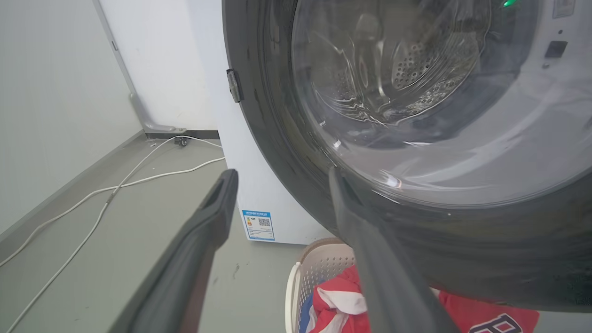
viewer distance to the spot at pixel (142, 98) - 1053 mm
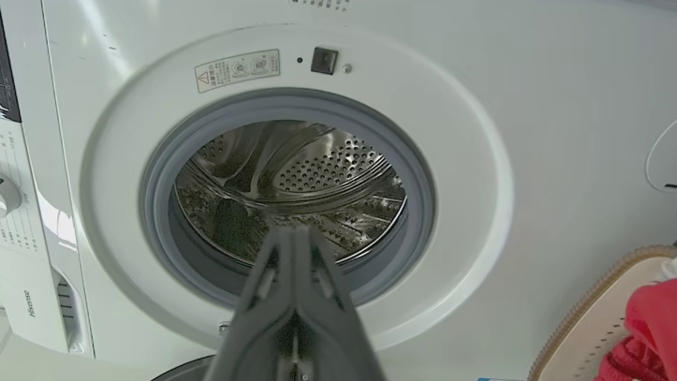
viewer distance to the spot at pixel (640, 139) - 484 mm
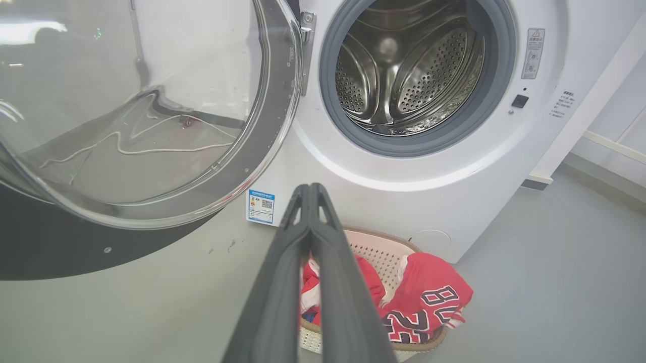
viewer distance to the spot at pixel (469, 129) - 489 mm
